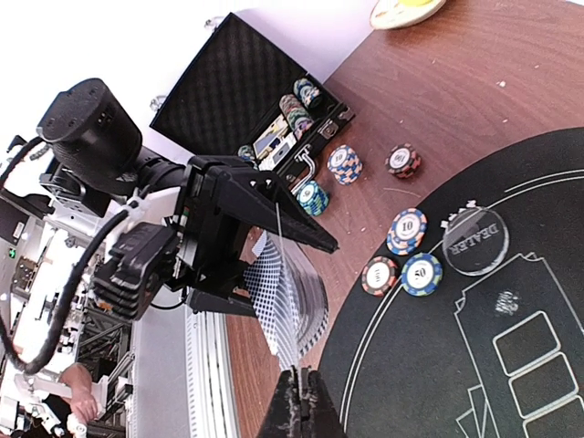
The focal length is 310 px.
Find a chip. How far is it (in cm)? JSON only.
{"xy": [380, 273], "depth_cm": 29.7}
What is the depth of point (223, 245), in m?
0.222
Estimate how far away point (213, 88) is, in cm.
59.0
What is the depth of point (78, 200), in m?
0.228
